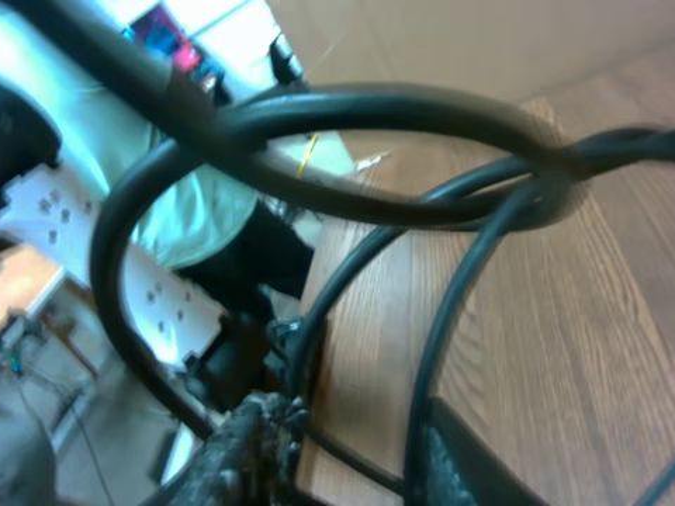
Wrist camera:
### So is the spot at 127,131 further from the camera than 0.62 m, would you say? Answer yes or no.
Yes.

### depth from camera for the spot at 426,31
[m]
It's roughly 0.774 m from the lens.

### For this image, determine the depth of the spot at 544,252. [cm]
52.4 cm, roughly.

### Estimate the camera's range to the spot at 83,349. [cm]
That's 298.1 cm.

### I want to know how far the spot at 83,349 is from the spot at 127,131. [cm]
Roughly 244.8 cm in a straight line.

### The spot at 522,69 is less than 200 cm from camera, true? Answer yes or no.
Yes.

